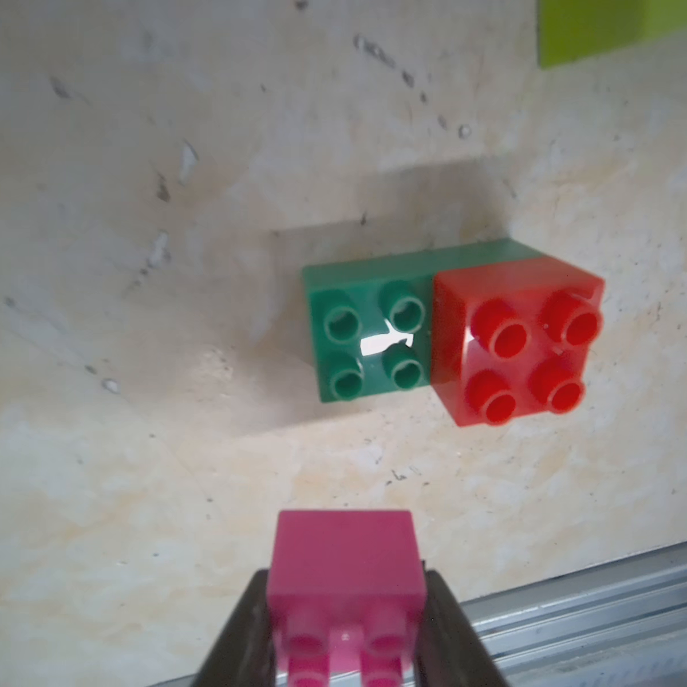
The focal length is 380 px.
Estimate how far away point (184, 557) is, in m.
0.153
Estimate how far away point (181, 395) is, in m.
0.119
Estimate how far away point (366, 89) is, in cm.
8.9
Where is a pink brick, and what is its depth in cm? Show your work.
Pixel: (347, 578)
Edge pixels: (267, 598), (425, 598)
Apparent size = 425 - 267 = 158 px
Physical size ≈ 3.1 cm
Distance from the camera = focal length * physical size / apparent size = 380 * 3.1 / 158 = 7.5 cm
